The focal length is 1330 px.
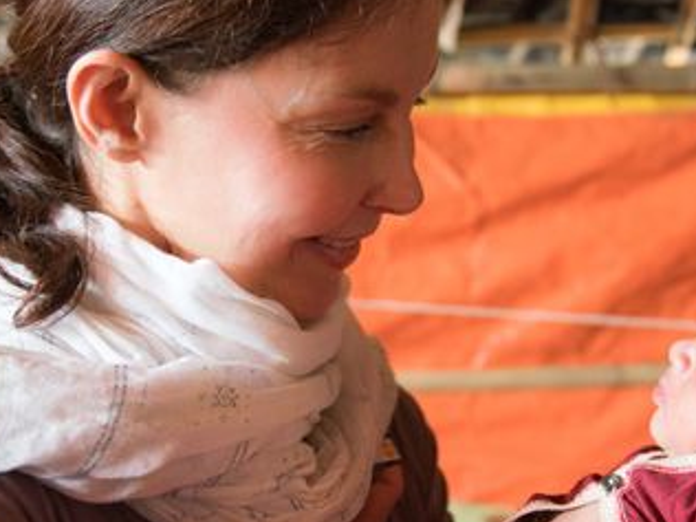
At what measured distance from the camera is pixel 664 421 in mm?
1039

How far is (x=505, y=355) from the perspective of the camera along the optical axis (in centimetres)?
259

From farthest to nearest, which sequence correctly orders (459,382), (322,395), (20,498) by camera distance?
(459,382) > (322,395) > (20,498)

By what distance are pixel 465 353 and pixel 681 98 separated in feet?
2.26

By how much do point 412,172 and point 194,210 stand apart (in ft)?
0.51

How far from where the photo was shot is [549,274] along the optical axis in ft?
8.58

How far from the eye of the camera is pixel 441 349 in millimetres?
2599

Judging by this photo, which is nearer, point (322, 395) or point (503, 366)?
point (322, 395)

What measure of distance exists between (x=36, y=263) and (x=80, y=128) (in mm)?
98

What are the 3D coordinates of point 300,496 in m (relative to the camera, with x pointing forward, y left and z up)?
(0.99, 0.04, -0.18)

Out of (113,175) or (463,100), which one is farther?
(463,100)

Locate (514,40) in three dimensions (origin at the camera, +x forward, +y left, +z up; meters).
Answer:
(2.90, -0.36, 0.48)

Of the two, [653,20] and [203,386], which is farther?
[653,20]

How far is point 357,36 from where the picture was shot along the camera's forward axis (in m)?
0.89

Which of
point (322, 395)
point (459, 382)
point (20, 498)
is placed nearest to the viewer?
point (20, 498)

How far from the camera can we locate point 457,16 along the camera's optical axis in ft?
9.17

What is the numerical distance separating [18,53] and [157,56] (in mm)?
151

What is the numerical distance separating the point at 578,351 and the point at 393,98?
1.76 metres

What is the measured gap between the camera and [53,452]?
818 millimetres

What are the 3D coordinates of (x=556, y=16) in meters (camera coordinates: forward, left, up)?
(2.90, -0.45, 0.53)

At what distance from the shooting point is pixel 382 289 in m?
2.60

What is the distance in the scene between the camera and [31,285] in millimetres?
889

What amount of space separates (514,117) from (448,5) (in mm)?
318
